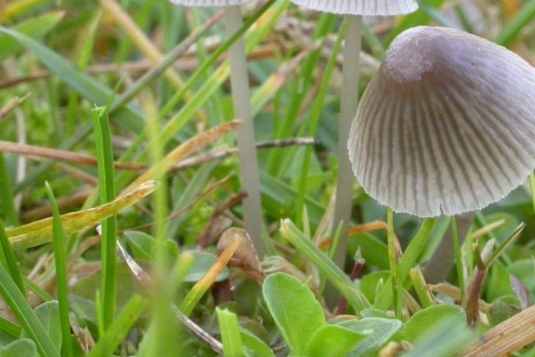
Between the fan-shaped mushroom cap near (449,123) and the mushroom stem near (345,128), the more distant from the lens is the mushroom stem.
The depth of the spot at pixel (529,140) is 13.1 centimetres.
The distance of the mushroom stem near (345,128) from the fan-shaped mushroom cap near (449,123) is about 2.3 centimetres.
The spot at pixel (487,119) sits 13.1 centimetres from the camera.
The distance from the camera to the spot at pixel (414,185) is 13.0 centimetres.
